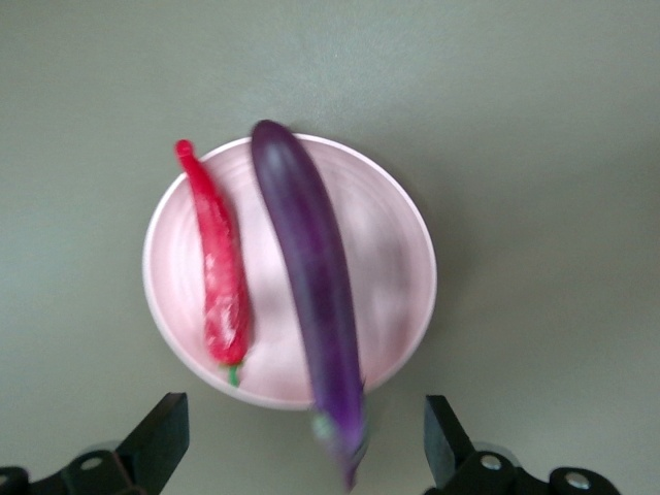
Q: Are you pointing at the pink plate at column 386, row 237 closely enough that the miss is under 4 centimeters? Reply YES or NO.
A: NO
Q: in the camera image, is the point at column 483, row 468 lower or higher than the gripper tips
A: lower
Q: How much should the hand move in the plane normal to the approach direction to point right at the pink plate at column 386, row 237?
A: 4.6 centimeters to the right; 6.2 centimeters up
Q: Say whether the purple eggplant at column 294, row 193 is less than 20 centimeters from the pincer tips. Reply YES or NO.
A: YES
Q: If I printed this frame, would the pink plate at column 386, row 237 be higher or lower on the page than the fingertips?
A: higher
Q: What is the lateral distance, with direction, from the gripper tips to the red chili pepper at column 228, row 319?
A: 6.2 centimeters to the left
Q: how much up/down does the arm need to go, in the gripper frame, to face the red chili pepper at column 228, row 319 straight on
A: 0.6 centimeters up
